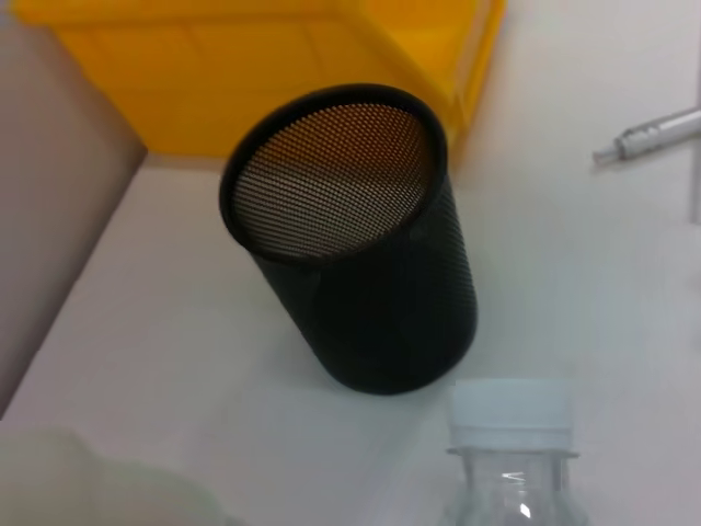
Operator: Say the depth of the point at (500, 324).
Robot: 29.4 cm or so.
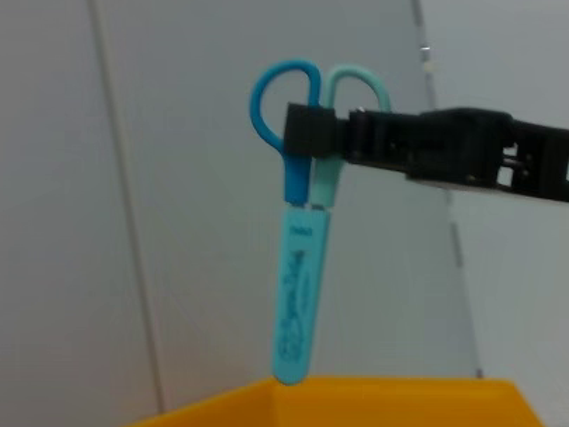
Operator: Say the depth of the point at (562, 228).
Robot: 79.0 cm or so.
